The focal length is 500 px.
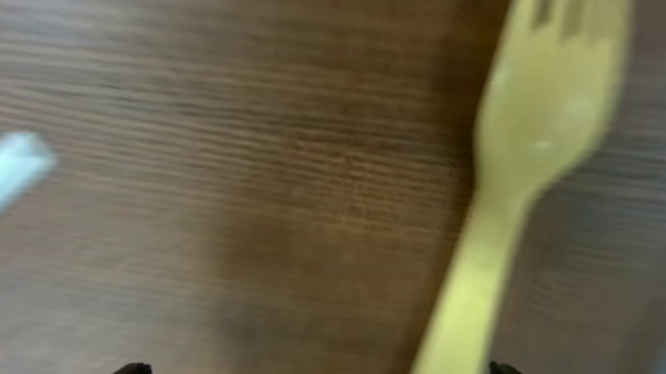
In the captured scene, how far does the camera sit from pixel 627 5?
4.17 inches

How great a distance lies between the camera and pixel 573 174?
0.12 meters

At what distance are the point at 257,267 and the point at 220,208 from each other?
0.02 meters

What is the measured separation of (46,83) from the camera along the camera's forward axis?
0.10 metres

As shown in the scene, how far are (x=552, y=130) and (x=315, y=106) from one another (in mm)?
52

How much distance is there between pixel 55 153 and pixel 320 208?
5.8 cm

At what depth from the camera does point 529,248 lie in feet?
0.39

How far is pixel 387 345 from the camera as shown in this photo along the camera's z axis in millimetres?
123

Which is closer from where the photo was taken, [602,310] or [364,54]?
[364,54]

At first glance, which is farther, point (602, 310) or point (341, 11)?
point (602, 310)

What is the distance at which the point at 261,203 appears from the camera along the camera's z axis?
111mm

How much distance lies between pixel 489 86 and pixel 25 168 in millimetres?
102

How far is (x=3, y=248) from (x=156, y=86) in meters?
0.05

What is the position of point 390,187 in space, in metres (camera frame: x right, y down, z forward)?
(0.013, 0.000, 0.112)

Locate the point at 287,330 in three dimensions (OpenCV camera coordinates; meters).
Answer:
(-0.011, 0.035, 0.120)

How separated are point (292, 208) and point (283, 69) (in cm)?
3.0

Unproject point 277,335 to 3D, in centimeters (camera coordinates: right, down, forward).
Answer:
(-1.4, 3.7, 12.0)

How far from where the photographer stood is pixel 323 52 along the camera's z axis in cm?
10.4

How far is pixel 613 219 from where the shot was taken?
119 millimetres

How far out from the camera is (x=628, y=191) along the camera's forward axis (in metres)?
0.12
